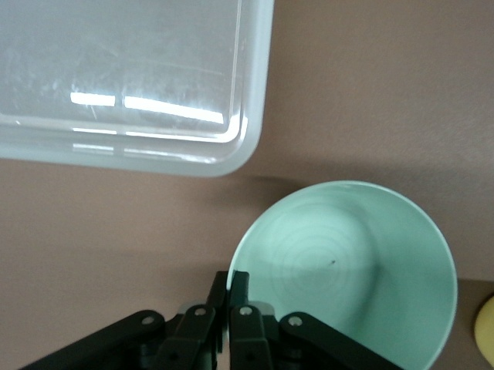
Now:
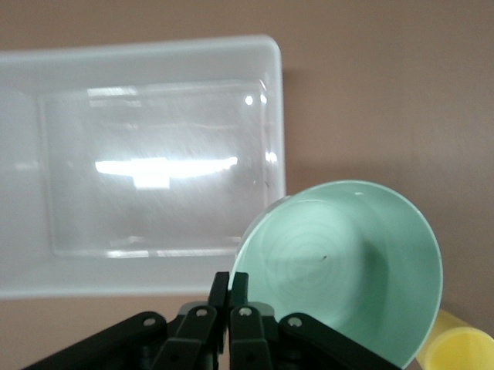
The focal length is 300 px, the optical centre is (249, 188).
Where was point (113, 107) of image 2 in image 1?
out of view
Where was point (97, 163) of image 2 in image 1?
out of view
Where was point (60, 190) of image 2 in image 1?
out of view
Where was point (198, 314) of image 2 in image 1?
on the gripper
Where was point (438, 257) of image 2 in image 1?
moved
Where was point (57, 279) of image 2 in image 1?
out of view
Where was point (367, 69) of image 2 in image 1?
out of view
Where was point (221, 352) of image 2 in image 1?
on the gripper
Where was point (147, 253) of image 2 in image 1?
out of view
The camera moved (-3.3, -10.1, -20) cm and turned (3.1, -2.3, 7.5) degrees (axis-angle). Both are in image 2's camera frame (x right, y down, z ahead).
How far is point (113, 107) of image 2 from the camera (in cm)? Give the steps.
Match in image 1: out of view, so can't triangulate
Depth ≈ 38.1 cm
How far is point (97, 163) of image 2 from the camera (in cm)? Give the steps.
Match in image 1: out of view, so can't triangulate
Depth ≈ 38.7 cm
